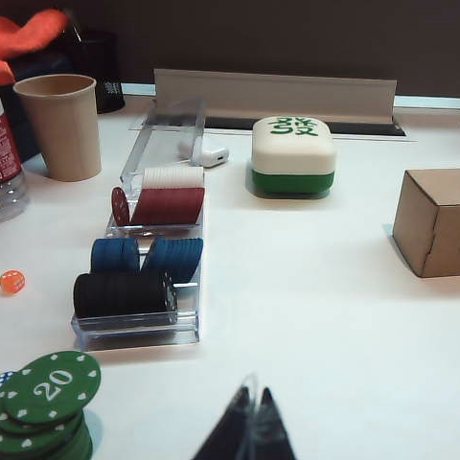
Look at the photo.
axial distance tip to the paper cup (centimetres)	34.9
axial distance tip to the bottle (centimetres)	28.2
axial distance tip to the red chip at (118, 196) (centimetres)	27.1
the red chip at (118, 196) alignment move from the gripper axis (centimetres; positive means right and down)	-14.3, 7.4
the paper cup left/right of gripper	left
